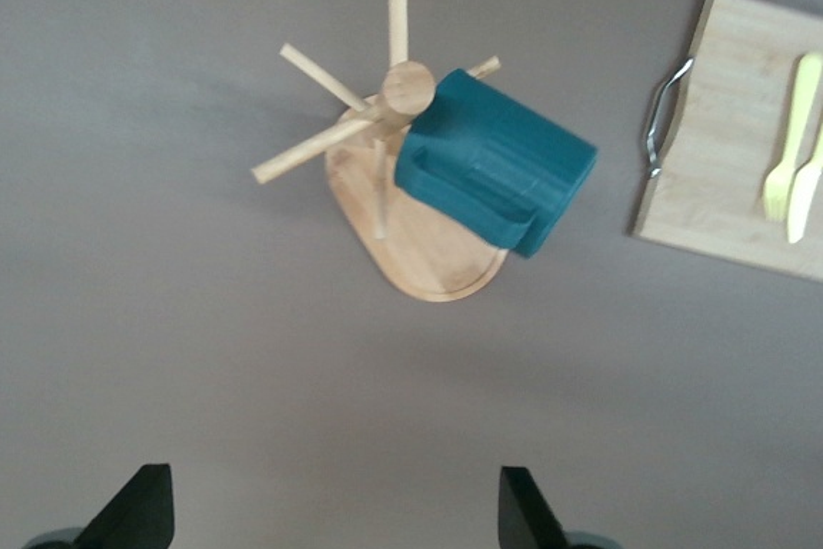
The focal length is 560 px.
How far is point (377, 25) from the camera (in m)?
0.522
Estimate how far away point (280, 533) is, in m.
0.615
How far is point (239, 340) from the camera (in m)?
0.572
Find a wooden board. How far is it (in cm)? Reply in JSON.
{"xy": [703, 205], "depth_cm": 55.4}
